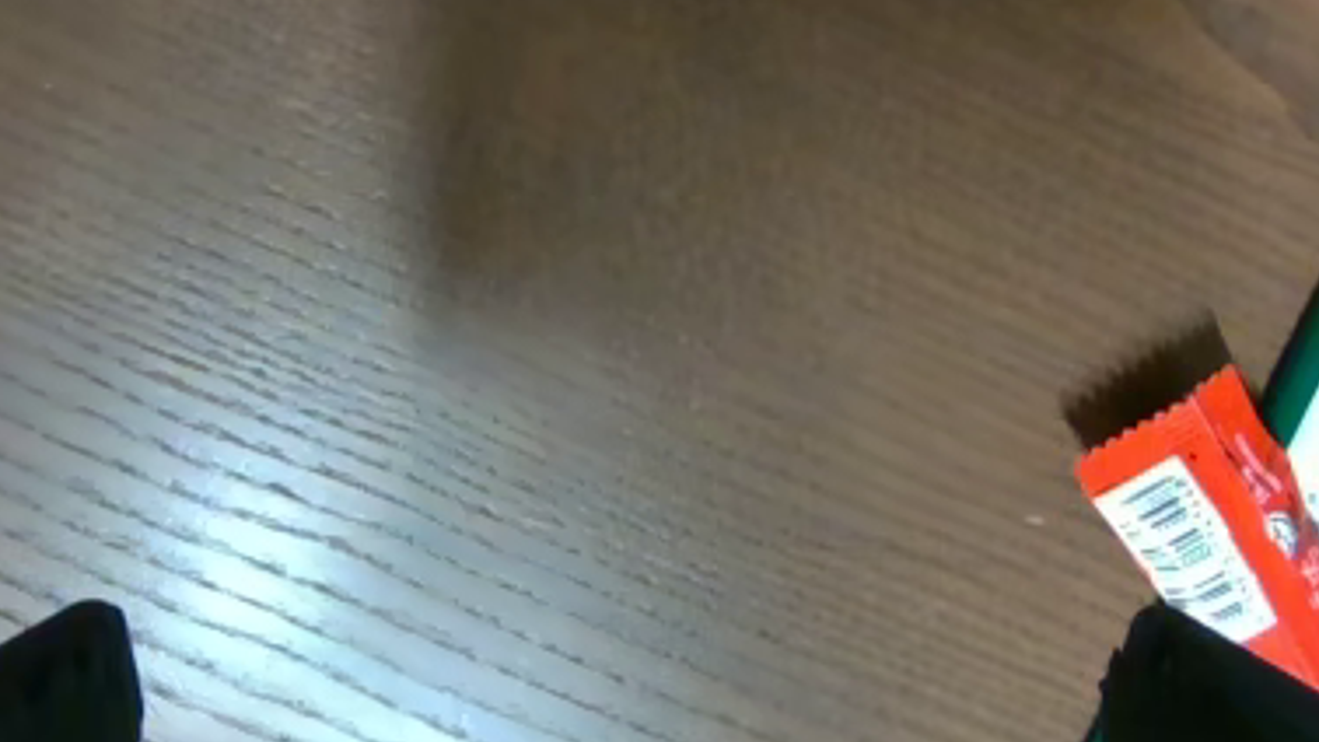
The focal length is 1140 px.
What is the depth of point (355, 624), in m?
0.201
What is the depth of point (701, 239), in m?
0.197
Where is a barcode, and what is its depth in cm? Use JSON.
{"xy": [1170, 526], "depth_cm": 19.2}
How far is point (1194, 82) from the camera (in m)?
0.199
